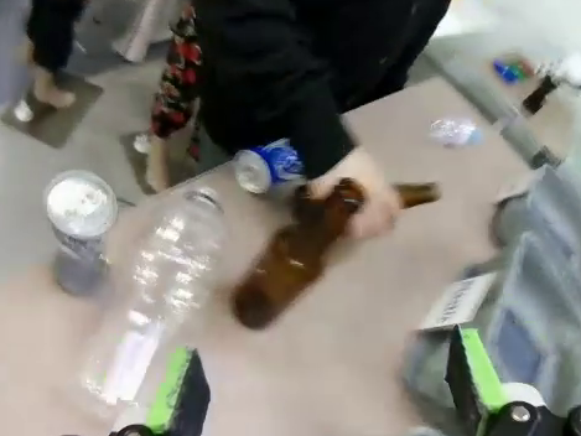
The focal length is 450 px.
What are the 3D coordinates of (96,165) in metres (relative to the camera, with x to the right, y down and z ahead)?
(-0.682, -0.187, 1.470)

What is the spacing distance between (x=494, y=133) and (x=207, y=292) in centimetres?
86.6

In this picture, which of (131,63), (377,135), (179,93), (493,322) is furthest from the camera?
(131,63)

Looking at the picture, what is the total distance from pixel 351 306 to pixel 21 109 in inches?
58.36

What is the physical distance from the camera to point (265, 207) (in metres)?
0.52

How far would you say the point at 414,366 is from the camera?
0.47m

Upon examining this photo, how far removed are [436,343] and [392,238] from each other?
164 millimetres

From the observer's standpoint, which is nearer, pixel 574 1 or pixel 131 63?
pixel 131 63

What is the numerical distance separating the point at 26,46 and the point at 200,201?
5.760 feet

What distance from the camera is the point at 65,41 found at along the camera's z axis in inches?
48.96

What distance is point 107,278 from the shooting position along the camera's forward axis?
0.38 meters

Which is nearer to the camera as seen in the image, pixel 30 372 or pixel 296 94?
pixel 30 372

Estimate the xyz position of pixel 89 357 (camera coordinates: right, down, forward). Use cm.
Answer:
(-16.8, 11.5, 33.7)

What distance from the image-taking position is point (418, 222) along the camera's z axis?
642mm

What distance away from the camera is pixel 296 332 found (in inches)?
17.48

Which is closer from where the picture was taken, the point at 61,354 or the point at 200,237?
the point at 61,354

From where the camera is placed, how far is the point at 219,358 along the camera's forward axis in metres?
0.39

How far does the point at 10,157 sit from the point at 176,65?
69.0 centimetres

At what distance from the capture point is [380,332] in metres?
0.49

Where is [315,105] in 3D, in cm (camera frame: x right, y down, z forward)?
(2.4, -11.3, 44.3)

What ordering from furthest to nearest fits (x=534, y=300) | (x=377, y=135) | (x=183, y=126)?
1. (x=183, y=126)
2. (x=377, y=135)
3. (x=534, y=300)

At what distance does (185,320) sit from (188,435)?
0.968 feet

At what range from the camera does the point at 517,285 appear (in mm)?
606
